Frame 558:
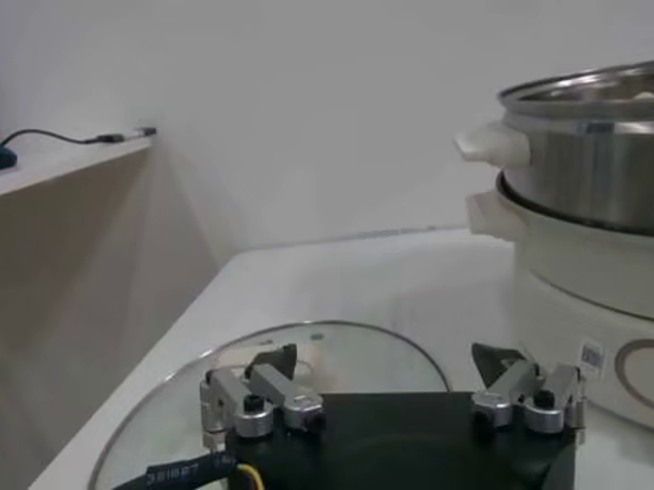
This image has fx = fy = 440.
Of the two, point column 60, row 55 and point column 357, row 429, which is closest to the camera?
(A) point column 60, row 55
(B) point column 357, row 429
B
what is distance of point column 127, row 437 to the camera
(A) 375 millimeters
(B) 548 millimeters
A
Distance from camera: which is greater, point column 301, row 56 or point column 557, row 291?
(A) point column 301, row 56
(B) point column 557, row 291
A
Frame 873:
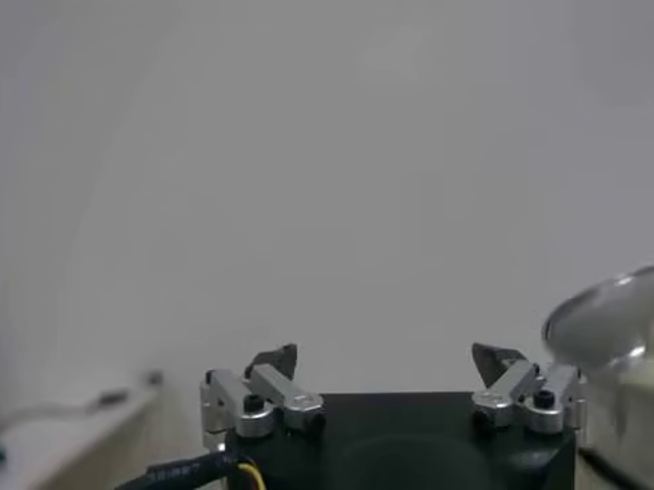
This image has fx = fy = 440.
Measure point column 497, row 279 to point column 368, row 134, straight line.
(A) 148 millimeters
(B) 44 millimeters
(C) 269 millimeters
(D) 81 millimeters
C
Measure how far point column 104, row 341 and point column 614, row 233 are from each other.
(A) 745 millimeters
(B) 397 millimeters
A
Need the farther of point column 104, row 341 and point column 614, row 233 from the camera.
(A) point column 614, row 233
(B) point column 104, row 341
B
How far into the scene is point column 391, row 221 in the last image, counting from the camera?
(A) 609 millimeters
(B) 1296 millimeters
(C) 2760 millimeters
A
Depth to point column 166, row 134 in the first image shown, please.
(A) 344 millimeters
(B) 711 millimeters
B
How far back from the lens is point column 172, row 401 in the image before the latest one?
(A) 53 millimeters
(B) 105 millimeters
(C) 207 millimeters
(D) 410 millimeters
D
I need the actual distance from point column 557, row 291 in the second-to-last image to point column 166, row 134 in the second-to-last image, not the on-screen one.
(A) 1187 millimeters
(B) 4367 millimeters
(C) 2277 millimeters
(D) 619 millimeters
D
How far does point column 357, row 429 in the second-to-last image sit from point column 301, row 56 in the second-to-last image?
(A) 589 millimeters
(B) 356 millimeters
A
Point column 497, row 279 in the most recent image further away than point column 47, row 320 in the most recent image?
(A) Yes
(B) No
B
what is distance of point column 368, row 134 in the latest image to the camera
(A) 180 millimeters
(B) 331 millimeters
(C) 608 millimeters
C
